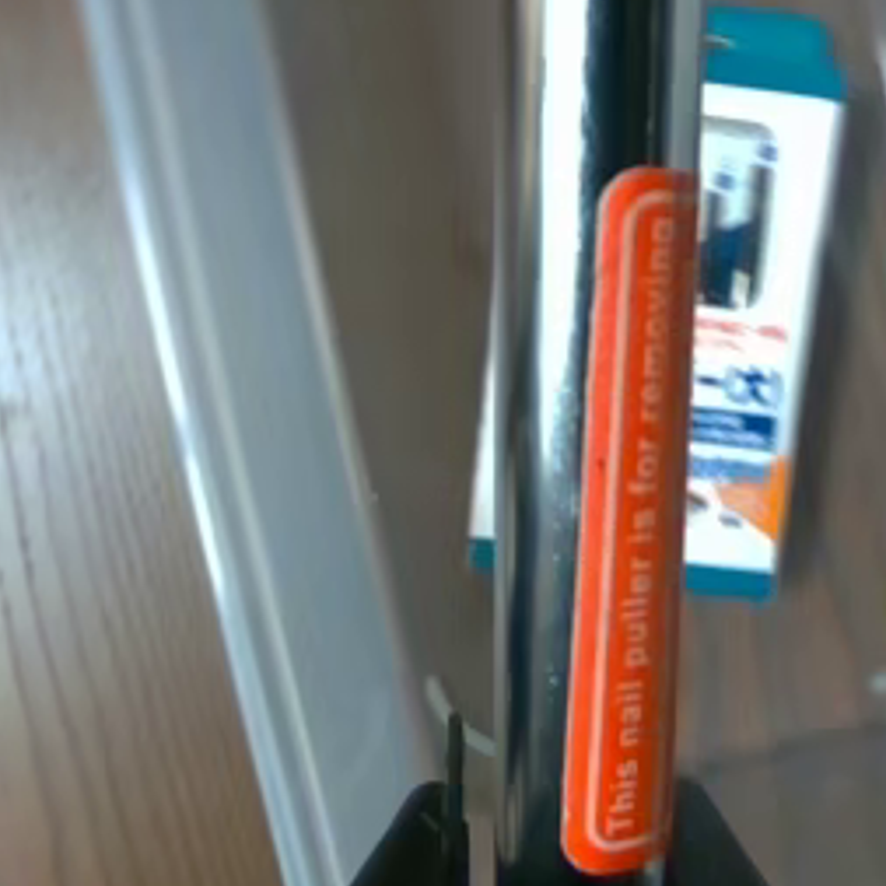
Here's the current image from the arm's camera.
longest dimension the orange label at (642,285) Approximately 4.1 centimetres
